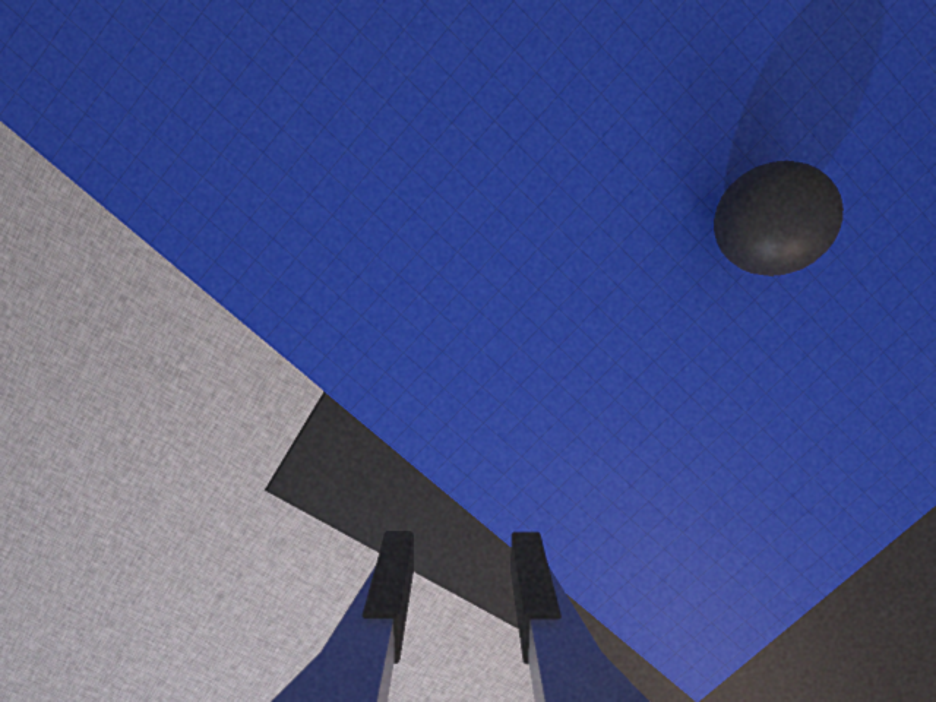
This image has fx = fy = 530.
[request] How far left or right, up or down, and forward or back must the fingertips move to reach the ball seen at (778, 218)? Roughly is fine. Answer in a sentence.
[reply] Move 146 millimeters to the right, 87 millimeters up and 130 millimeters forward.
[request] Along the approach direction, how far must the gripper still advance to reach pixel (635, 329)? Roughly is fine. Tell me briefly.
[reply] 184 millimeters along the approach axis.
[request] Operator question: is pixel (443, 79) to the gripper's left in this view? Write 1 for yes and 0 for no.
[reply] 1
[request] Check whether the end effector's approach axis comes within 50 millimeters of pixel (635, 329). Write 1 for yes and 0 for no.
[reply] 0
[request] How much more forward travel do the fingers need to be level with pixel (884, 13)? Roughly is fine. Tell me briefly.
[reply] Estimated 182 millimeters.
